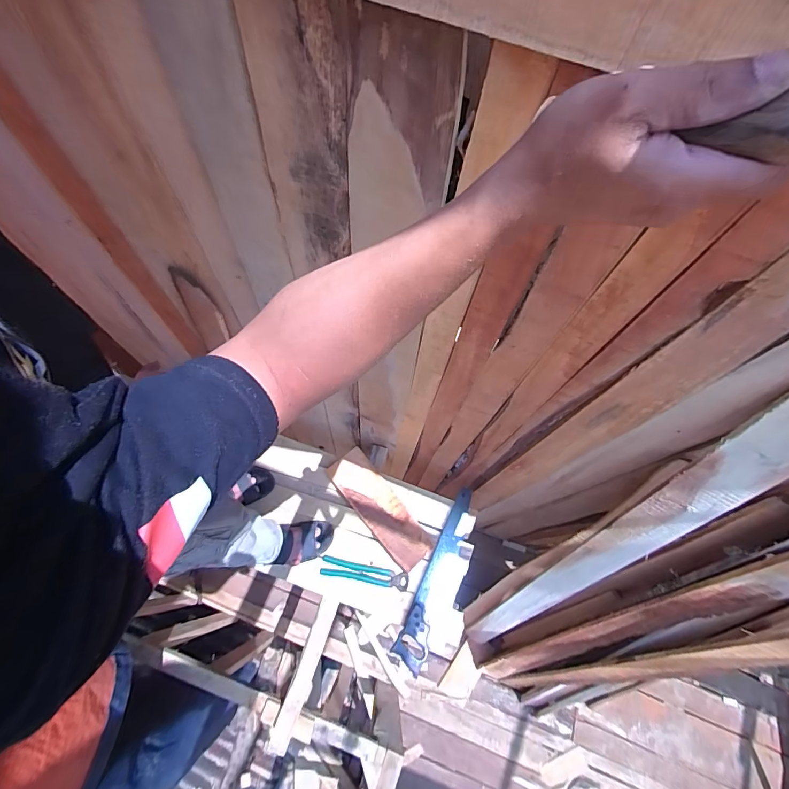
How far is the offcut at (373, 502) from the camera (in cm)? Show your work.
Opposite edges: (340, 458), (421, 560)
Physical span: about 38.4 cm
Apparent span = sqrt((421 - 340)^2 + (560 - 458)^2) = 130 px
Focal length: about 420 px
Distance = focal length * physical span / apparent span = 420 * 38.4 / 130 = 124.1 cm
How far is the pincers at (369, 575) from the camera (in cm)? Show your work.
Opposite edges: (323, 563), (409, 581)
Physical span: about 24.6 cm
Apparent span = sqrt((409 - 323)^2 + (581 - 563)^2) = 88 px
Distance = focal length * physical span / apparent span = 420 * 24.6 / 88 = 117.4 cm
